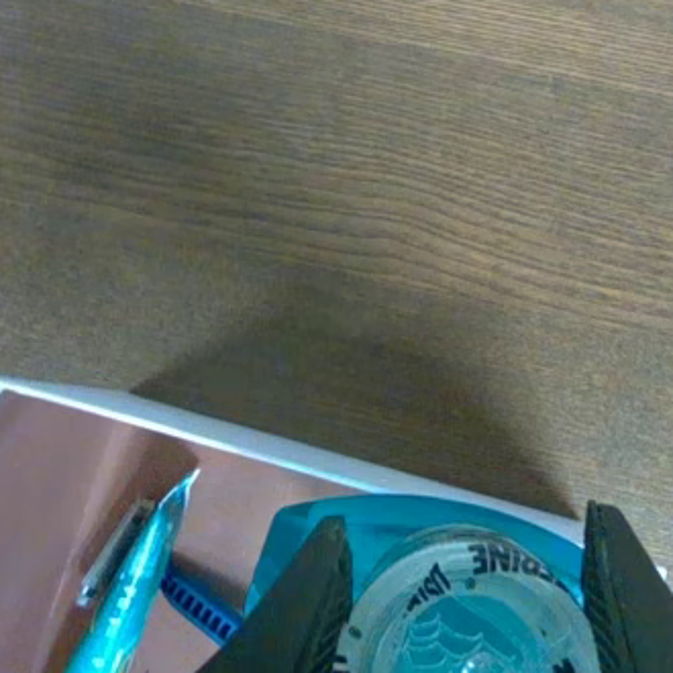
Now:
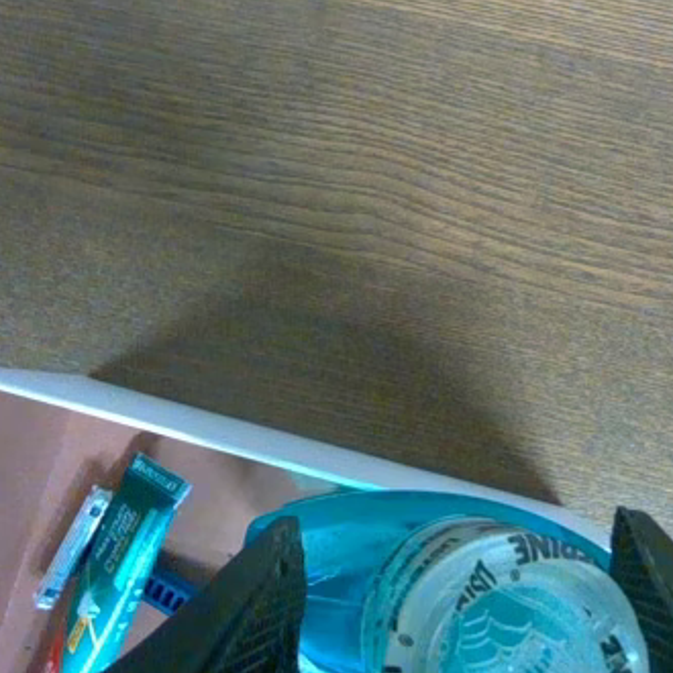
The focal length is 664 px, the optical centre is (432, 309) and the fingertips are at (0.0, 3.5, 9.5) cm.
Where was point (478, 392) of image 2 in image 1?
[497, 408]
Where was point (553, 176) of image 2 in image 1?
[568, 201]
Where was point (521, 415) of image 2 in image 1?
[538, 430]
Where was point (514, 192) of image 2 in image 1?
[531, 217]
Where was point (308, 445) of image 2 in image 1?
[335, 456]
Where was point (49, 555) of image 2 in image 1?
[92, 558]
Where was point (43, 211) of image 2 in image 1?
[89, 237]
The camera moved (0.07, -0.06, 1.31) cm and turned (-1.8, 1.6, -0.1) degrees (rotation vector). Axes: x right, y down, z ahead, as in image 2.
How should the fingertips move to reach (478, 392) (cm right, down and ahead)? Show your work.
Match in image 1: (497, 408)
Lens distortion: small
With the camera's turn undone = (497, 408) rotated by (1.8, -1.6, 0.1) degrees = (478, 387)
Shift in y = 387 - 392 = -5 px, too small to triangulate
Depth: about 25.8 cm
Right of the camera = (x - centre x) * depth / focal length = (478 - 432) * 25.8 / 664 = 1.8 cm
Down from the camera = (y - centre y) * depth / focal length = (392 - 309) * 25.8 / 664 = 3.2 cm
Offset = (right, down, depth) - fingertips = (1.8, 3.2, 25.8) - (0.0, 3.5, 9.5) = (1.8, -0.3, 16.3) cm
Between the fingers? no
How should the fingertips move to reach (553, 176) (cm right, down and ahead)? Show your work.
Match in image 1: (568, 201)
Lens distortion: small
With the camera's turn undone = (568, 201) rotated by (1.8, -1.6, 0.1) degrees = (550, 180)
Shift in y = 180 - 176 = 4 px, too small to triangulate
Depth: about 27.4 cm
Right of the camera = (x - centre x) * depth / focal length = (553 - 432) * 27.4 / 664 = 5.0 cm
Down from the camera = (y - centre y) * depth / focal length = (176 - 309) * 27.4 / 664 = -5.5 cm
Offset = (right, down, depth) - fingertips = (5.0, -5.5, 27.4) - (0.0, 3.5, 9.5) = (5.0, -9.0, 17.9) cm
Between the fingers? no
